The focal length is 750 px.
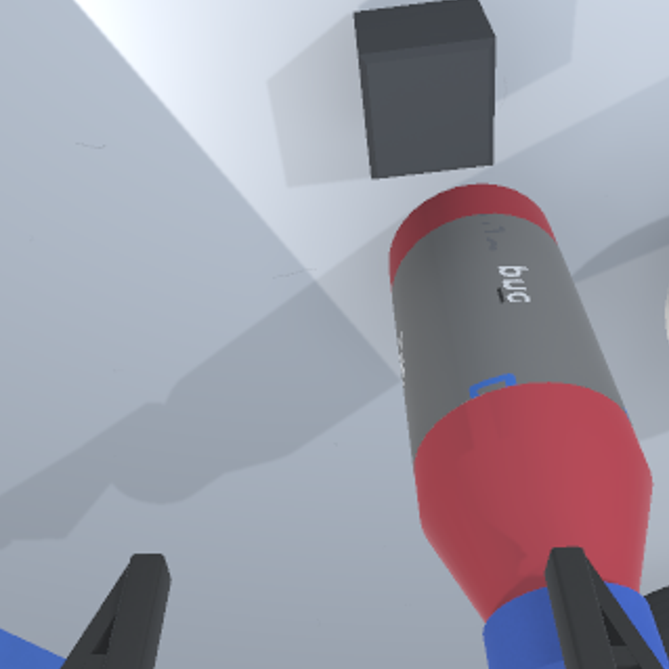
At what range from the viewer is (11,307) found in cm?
22.8

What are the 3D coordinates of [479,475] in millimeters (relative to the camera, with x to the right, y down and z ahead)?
(27, 26, 137)

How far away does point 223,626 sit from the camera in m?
0.353

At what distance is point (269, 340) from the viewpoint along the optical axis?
238mm

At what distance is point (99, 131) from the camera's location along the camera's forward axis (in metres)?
0.193

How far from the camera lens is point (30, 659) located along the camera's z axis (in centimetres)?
61.6

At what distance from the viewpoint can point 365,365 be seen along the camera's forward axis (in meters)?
0.246

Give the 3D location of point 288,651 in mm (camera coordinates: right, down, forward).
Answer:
(-24, 161, 371)

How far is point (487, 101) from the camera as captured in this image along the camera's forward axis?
0.161 meters

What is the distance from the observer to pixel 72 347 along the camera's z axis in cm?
23.8

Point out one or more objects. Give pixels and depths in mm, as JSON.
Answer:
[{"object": "bottle", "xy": [514, 433], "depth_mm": 137}, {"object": "cube", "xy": [426, 87], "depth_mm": 159}]
